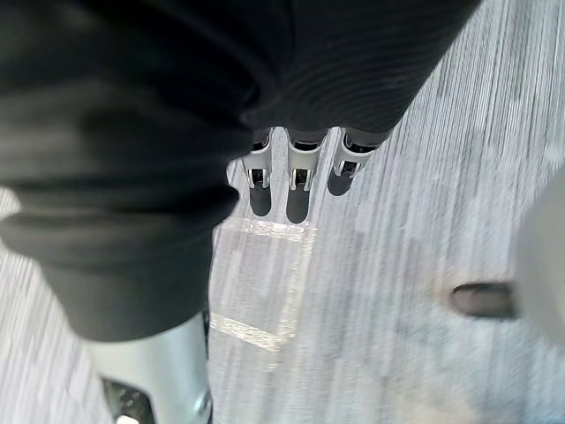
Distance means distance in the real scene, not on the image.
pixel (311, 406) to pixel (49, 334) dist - 111.9 centimeters
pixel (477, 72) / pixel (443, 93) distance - 6.4 centimeters
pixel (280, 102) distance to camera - 7.4 centimeters
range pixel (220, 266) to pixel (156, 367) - 64.9 centimeters
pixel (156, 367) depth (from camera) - 5.7 centimeters
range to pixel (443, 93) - 52.0 centimeters
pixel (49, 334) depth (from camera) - 106.2 centimeters
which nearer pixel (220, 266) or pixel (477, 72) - pixel (477, 72)
